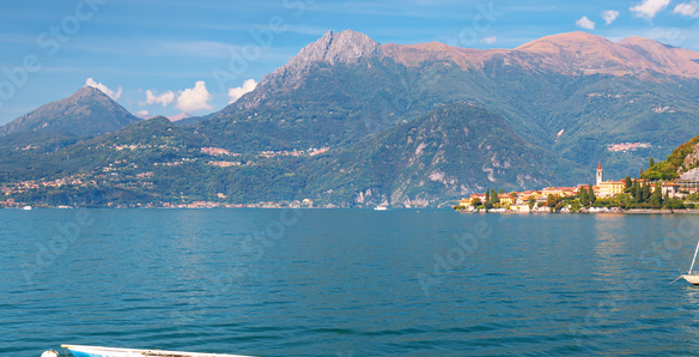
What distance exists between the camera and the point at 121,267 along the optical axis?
7234 cm

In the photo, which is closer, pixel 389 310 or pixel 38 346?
pixel 38 346

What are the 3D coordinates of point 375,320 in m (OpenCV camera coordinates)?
(1.73, 9.56, 42.49)

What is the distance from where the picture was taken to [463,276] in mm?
64579

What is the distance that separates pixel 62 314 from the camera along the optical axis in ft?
145

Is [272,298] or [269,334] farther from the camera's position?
[272,298]

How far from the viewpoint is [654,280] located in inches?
2403

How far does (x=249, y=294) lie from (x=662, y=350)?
31630mm

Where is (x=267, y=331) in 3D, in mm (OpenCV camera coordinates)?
(-5090, 9498, 39257)

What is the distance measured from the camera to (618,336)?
38059mm

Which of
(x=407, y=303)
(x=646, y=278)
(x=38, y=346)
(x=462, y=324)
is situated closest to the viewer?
(x=38, y=346)

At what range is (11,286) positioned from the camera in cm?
5703

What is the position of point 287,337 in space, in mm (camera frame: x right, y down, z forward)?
(-3679, 9491, 37754)

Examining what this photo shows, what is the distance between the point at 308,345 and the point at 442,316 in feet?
38.9

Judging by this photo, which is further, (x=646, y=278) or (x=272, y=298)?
(x=646, y=278)

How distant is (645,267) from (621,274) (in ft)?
26.0

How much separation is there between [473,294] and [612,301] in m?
10.8

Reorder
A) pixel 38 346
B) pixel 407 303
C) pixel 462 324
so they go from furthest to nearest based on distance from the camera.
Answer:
pixel 407 303
pixel 462 324
pixel 38 346

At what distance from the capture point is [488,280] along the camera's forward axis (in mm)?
61168

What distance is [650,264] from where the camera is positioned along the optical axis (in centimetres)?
7472

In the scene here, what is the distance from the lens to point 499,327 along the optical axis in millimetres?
40229

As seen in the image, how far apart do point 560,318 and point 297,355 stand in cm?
1970

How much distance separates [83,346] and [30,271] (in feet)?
139
